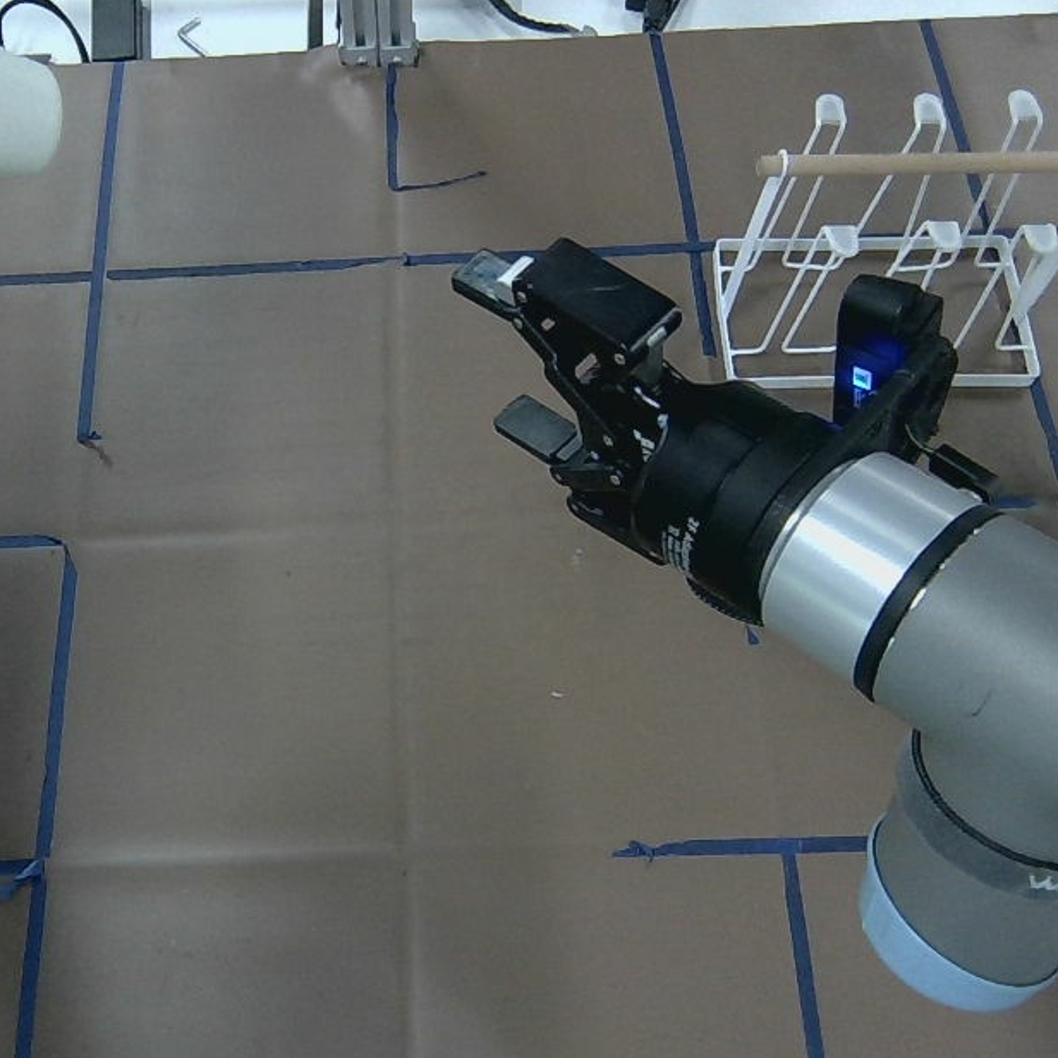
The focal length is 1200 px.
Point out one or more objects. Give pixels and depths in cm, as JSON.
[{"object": "black power adapter", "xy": [117, 12], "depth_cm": 121.4}, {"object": "aluminium frame post", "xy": [375, 21], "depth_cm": 102.6}]
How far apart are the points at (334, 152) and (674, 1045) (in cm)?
74.5
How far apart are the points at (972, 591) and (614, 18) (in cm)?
97.3
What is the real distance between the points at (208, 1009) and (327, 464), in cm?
39.1
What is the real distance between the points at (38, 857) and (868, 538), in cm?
60.0
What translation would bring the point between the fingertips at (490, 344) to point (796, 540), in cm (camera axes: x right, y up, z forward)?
8.9, -8.8, -13.3
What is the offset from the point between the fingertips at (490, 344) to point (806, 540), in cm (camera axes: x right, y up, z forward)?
9.2, -8.8, -13.5
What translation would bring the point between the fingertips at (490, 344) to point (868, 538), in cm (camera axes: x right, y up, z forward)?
10.8, -8.7, -14.6
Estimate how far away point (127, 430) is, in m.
0.94
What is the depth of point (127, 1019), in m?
0.75
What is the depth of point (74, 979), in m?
0.77
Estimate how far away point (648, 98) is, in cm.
103.6
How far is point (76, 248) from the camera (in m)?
1.00
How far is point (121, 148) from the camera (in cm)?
104.7
